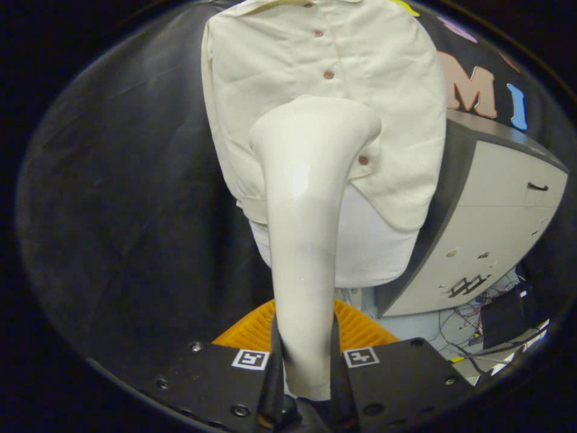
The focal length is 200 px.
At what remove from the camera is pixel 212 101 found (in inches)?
10.78

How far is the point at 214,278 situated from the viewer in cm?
56.2

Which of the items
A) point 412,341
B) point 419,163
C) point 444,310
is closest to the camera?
point 412,341

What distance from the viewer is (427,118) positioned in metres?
0.199

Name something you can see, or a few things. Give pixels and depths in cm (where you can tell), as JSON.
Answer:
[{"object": "smooth cream plastic garment steamer", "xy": [306, 198], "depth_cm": 9.5}, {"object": "hanging cream button-front shirt", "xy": [279, 65]}]

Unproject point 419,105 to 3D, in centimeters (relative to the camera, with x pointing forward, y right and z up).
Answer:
(19.0, 18.0, 18.8)

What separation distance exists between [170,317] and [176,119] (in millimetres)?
592

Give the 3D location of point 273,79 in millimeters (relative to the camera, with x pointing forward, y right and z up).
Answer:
(221, -29, 232)

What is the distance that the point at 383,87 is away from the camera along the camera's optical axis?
193mm

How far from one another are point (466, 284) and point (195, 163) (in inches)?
37.79

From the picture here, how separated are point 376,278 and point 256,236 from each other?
0.922 ft

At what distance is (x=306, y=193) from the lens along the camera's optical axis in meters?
0.095

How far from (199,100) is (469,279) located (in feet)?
3.443

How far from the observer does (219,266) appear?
1.894 feet

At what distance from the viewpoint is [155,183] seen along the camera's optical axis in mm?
380

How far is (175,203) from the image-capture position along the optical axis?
0.431 meters

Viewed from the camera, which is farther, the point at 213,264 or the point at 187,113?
the point at 213,264

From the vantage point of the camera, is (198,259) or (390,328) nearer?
(198,259)
